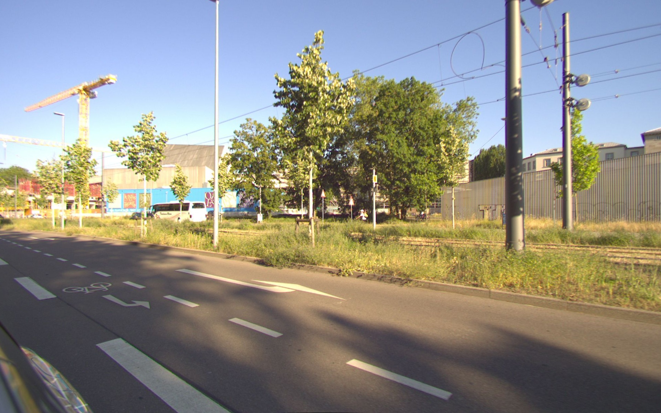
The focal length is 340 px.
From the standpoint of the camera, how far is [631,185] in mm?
28856

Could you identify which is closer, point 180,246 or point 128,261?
point 128,261

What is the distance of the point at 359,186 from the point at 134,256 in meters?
37.1

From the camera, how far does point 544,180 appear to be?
1309 inches

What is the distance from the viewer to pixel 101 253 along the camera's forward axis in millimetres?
11985

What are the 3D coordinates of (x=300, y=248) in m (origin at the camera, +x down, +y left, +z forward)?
(1.06, 0.64, 8.72)

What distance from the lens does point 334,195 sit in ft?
146

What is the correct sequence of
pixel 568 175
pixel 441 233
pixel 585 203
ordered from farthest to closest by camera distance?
pixel 585 203 > pixel 568 175 > pixel 441 233

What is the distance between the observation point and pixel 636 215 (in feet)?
93.9

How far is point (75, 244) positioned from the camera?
15454 millimetres

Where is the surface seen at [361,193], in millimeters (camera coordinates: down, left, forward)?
(-1907, -5835, 55458)

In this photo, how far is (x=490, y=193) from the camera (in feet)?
121

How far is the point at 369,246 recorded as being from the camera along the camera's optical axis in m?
9.84

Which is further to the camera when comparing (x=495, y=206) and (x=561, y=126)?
(x=495, y=206)

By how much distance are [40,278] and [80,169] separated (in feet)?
60.4

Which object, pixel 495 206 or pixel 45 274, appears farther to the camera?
pixel 495 206

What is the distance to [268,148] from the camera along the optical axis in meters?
46.3

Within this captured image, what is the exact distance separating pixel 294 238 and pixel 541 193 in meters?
32.4

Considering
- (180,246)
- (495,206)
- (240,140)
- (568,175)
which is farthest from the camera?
(240,140)

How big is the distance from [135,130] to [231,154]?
3220 cm

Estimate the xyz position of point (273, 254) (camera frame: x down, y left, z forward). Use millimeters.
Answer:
(1259, 1356, 8962)

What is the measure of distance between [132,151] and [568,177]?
99.6 ft

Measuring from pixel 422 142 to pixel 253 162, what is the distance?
2252cm
